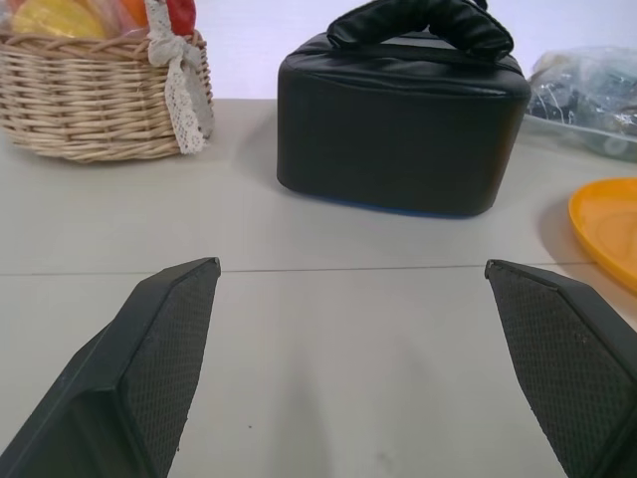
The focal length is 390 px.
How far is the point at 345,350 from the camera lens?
8.30 inches

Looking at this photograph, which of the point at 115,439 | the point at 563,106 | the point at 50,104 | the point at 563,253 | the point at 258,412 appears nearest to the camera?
the point at 115,439

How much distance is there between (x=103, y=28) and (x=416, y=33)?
28.2 cm

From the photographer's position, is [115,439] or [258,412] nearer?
[115,439]

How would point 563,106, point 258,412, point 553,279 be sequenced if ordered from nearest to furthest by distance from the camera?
1. point 553,279
2. point 258,412
3. point 563,106

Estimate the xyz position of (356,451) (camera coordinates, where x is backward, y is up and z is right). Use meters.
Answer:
(-0.164, -0.088, 0.016)

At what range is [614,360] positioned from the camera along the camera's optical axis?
0.197ft

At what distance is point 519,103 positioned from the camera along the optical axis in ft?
0.960

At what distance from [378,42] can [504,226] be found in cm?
19.0

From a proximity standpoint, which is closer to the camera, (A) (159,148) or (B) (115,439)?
(B) (115,439)

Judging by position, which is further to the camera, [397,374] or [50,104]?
[50,104]

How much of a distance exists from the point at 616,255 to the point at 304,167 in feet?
0.832

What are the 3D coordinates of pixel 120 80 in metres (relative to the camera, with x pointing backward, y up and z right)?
(-0.366, 0.149, -0.183)

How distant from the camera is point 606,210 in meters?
0.340

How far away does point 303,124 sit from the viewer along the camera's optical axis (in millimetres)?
331

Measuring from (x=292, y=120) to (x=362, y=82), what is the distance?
0.219 ft

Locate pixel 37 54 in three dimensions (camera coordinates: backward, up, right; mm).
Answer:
(-347, 164, -248)

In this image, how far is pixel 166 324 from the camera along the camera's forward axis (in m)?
0.070

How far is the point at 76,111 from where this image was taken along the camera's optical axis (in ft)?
1.221

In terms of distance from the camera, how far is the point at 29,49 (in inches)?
13.65

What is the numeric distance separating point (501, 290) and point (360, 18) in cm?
30.4

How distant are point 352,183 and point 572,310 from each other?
28.2 cm

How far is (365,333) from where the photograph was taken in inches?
8.69
